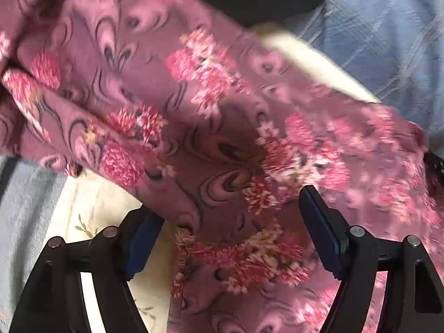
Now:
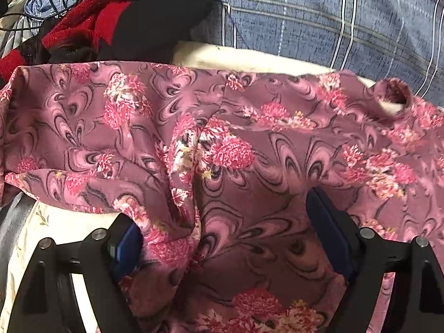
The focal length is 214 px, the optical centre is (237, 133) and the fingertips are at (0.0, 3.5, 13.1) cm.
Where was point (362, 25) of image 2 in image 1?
[414, 77]
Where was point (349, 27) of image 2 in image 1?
[406, 75]
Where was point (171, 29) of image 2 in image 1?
[271, 7]
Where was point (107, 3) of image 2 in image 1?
out of view
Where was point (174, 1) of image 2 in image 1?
out of view
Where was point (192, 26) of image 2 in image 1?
[293, 14]
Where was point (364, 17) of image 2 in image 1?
[419, 72]
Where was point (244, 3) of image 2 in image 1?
[339, 14]
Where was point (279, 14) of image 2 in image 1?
[361, 39]
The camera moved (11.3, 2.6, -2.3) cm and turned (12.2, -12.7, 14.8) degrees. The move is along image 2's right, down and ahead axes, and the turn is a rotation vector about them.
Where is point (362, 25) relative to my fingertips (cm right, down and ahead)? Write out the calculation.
Same point in image 1: (414, 77)
Lens distortion: too large to triangulate
Estimated depth ≈ 19.6 cm
Right of the camera ≈ 14.7 cm
Down from the camera ≈ -12.7 cm
From the fingertips = (right, down, depth) - fingertips = (14.7, -12.7, 19.6) - (0.0, 3.5, 13.1) = (14.7, -16.2, 6.5) cm
Would closing now pinch that exact spot? no
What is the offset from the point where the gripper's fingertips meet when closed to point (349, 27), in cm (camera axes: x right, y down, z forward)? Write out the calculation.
Same point in image 1: (406, 75)
Lens distortion: too large to triangulate
Estimated depth ≈ 20.2 cm
Right of the camera ≈ 13.0 cm
Down from the camera ≈ -12.3 cm
From the fingertips = (right, down, depth) - fingertips = (13.0, -12.3, 20.2) - (0.0, 3.5, 13.1) = (13.0, -15.8, 7.1) cm
Would closing now pinch that exact spot? no
